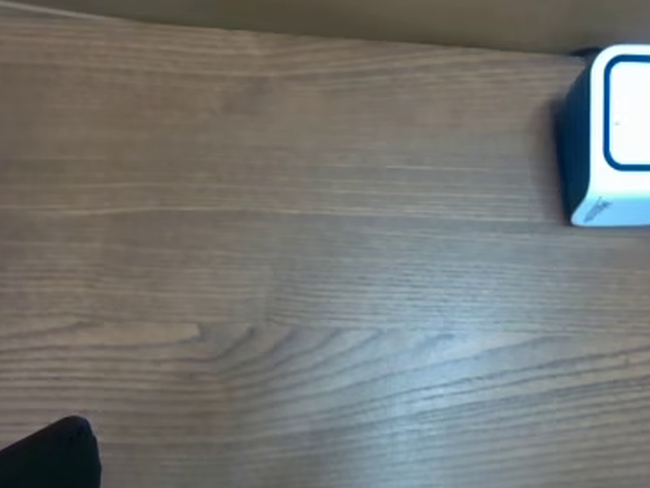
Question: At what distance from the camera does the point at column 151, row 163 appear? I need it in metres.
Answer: About 0.469 metres.

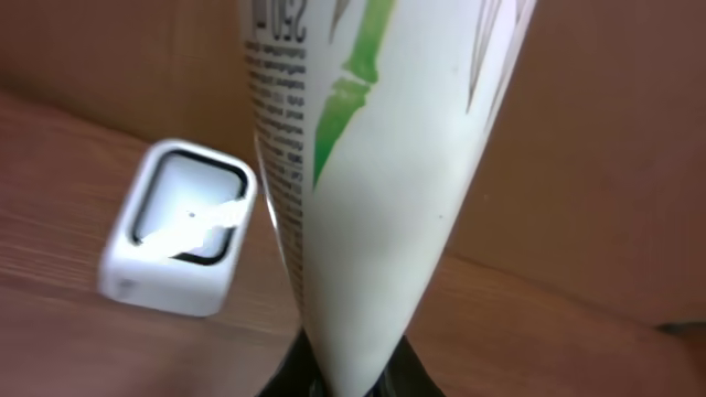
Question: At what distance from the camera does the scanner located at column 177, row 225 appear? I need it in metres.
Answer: About 0.278 metres.

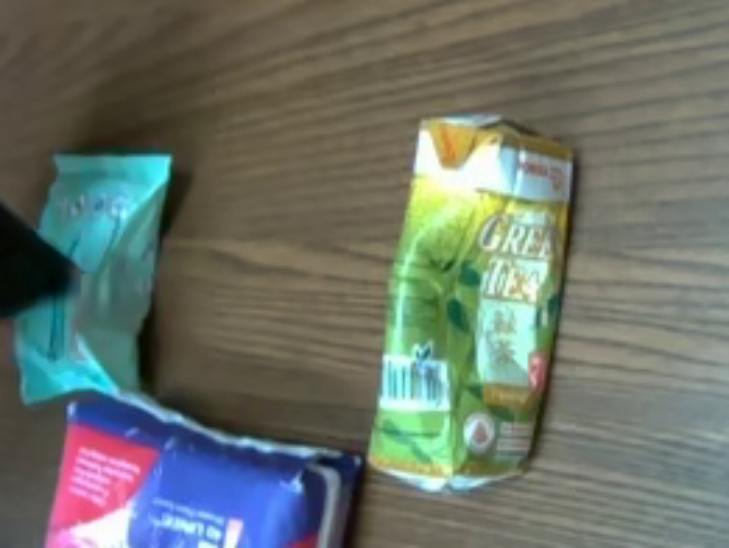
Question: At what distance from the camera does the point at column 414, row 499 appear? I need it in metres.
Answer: About 0.393 metres.

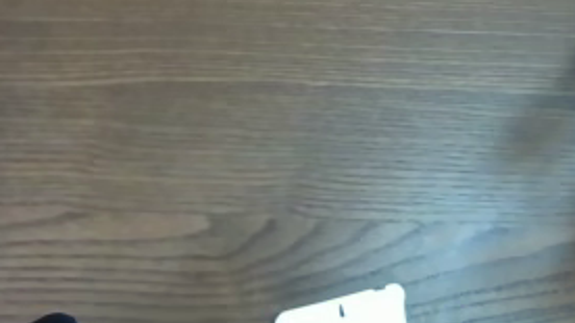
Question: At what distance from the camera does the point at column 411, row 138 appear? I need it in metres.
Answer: About 0.442 metres.

